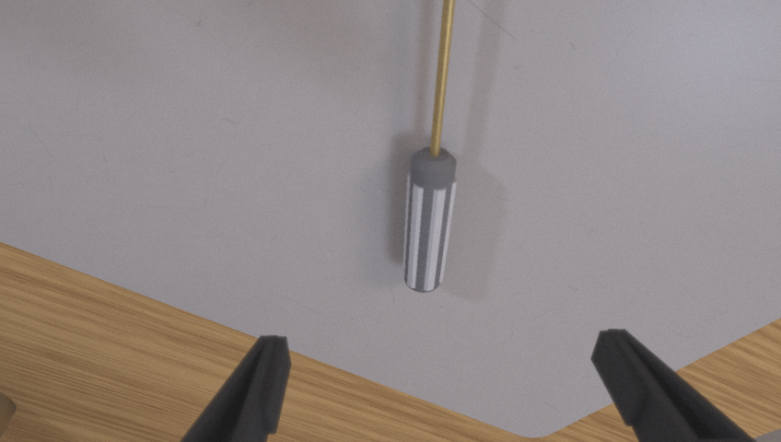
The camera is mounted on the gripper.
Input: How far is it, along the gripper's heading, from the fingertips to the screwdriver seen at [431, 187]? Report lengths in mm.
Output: 74
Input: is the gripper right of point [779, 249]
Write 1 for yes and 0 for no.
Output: 0
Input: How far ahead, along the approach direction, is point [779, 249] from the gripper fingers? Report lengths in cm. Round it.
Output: 8
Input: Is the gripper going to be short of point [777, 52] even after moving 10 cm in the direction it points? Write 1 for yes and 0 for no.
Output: 0
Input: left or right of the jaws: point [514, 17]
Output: right
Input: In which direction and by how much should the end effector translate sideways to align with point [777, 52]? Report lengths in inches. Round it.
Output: right 4
